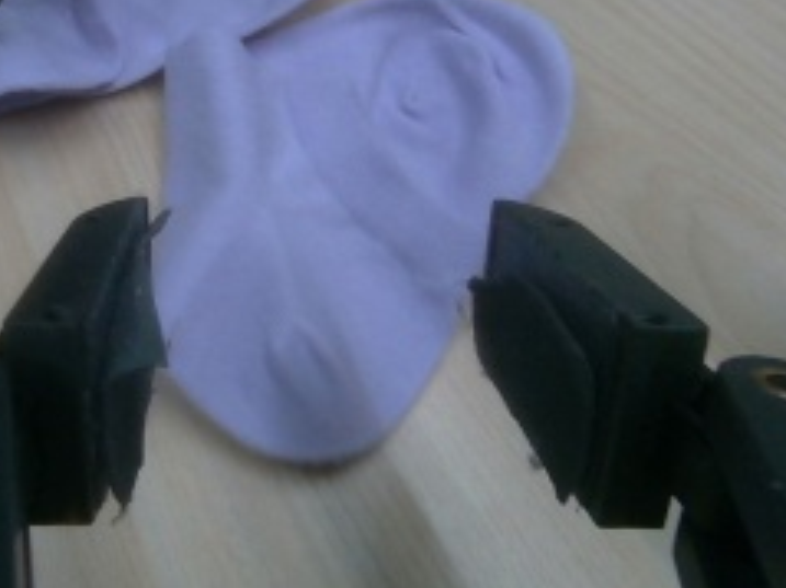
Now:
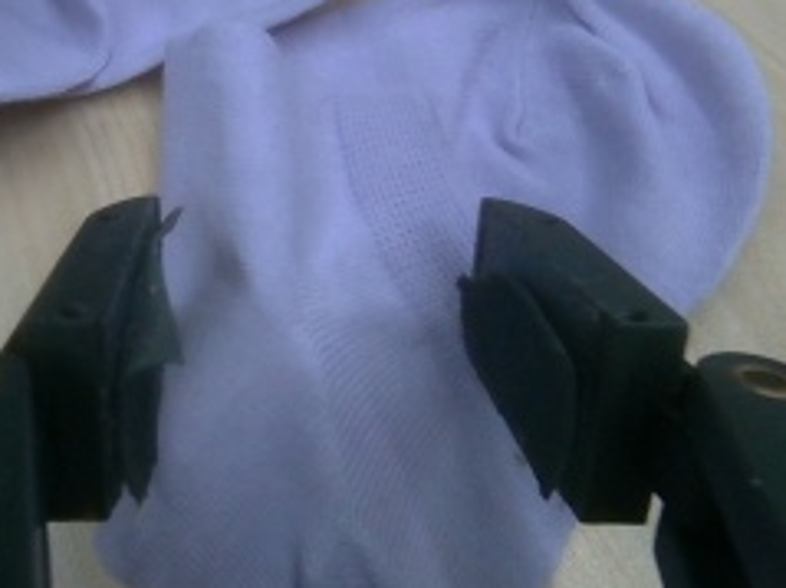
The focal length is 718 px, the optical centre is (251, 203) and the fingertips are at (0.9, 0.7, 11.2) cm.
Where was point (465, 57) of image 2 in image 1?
[376, 54]
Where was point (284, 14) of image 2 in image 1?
[250, 28]
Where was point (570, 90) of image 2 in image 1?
[448, 71]
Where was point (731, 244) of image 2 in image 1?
[550, 155]
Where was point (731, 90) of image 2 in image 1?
[546, 58]
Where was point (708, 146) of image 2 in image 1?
[536, 97]
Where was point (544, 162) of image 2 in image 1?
[431, 118]
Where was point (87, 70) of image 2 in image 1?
[108, 74]
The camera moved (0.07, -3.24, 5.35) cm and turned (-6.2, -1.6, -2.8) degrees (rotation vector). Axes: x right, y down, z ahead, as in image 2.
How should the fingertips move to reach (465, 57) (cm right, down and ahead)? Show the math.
Match in image 1: (376, 54)
Lens distortion: small
Without the rotation = (376, 54) rotated by (6.2, 1.6, 2.8) degrees = (410, -23)
Parallax in y = -23 - 57 = -80 px
Pixels from centre = -23 - 203 = -226 px
Depth = (focal length × move down - pixels from centre × move ahead) / parallax = (718 × (-3.24) - (-226) × 5.35) / (-80) = (-2326.32 - (-1209.1)) / (-80) = -1117.22 / (-80) = 14.0 cm
Right of the camera = (x - centre x) × depth / focal length = (465 - 251) × 14.0 / 718 = 4.2 cm
Down from the camera = (y - centre y) × depth / focal length = (57 - 203) × 14.0 / 718 = -2.8 cm
From the fingertips = (right, down, depth) - fingertips = (4.2, -2.8, 14.0) - (0.9, 0.7, 11.2) = (3.3, -3.5, 2.8) cm
Would the fingertips close on that exact spot? no
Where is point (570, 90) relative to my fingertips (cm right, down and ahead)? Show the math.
Match in image 1: (448, 71)
Lens distortion: small
Without the rotation = (448, 71) rotated by (6.2, 1.6, 2.8) degrees = (484, -2)
Parallax in y = -2 - 90 = -92 px
Pixels from centre = -2 - 203 = -205 px
Depth = (focal length × move down - pixels from centre × move ahead) / parallax = (718 × (-3.24) - (-205) × 5.35) / (-92) = (-2326.32 - (-1096.75)) / (-92) = -1229.57 / (-92) = 13.4 cm
Right of the camera = (x - centre x) × depth / focal length = (570 - 251) × 13.4 / 718 = 6.0 cm
Down from the camera = (y - centre y) × depth / focal length = (90 - 203) × 13.4 / 718 = -2.1 cm
From the fingertips = (right, down, depth) - fingertips = (6.0, -2.1, 13.4) - (0.9, 0.7, 11.2) = (5.1, -2.8, 2.2) cm
Would the fingertips close on that exact spot? no
